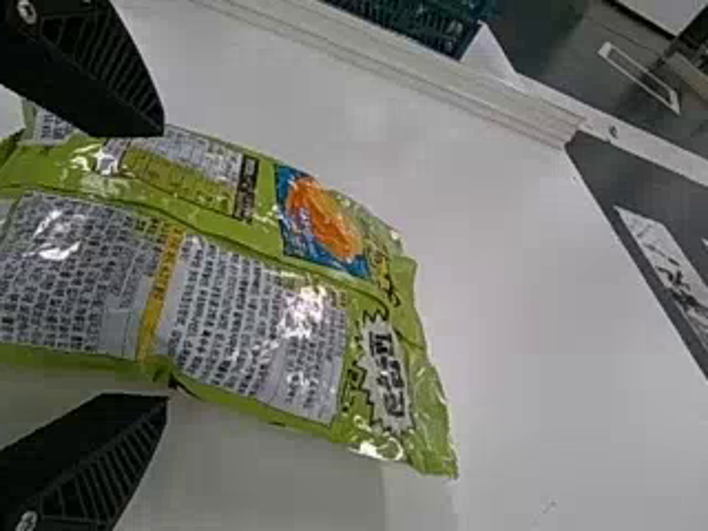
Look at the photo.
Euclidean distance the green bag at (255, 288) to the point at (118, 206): 61 millimetres
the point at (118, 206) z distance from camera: 183 millimetres
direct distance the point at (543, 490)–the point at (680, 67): 8631 millimetres
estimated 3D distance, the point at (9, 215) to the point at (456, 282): 266 millimetres
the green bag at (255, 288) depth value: 192 millimetres
